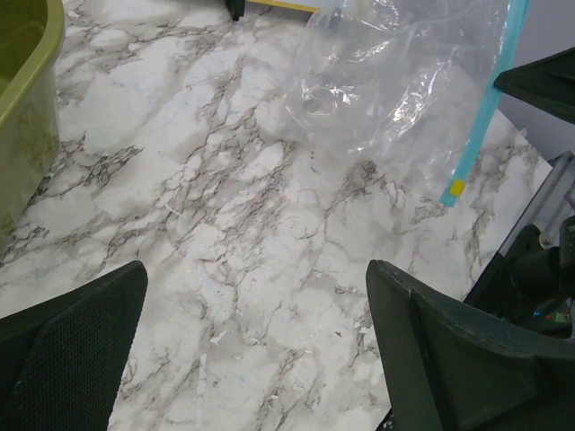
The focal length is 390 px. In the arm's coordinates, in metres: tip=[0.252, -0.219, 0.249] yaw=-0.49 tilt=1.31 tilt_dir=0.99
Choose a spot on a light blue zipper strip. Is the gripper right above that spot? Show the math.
Light blue zipper strip: pixel (491, 102)
Spot straight below the gripper: (174, 342)
Offset right in the picture ≈ 0.235 m
Offset up in the picture ≈ 0.193 m
Picture right, in the arm's axes = (cos(yaw), sin(yaw)) = (cos(-0.49), sin(-0.49)) = (0.882, -0.471)
Picture up, in the arm's axes = (-sin(yaw), cos(yaw)) = (0.471, 0.882)
Move = offset right * picture right + offset up * picture up = 0.235 * (0.882, -0.471) + 0.193 * (0.471, 0.882) = (0.298, 0.060) m
Target = tip + move = (0.252, -0.219) + (0.298, 0.060) = (0.550, -0.159) m
Length of the move = sqrt(0.298^2 + 0.060^2) = 0.304 m
Lined up (within 0.02 m)? 0.304 >= 0.02, so no
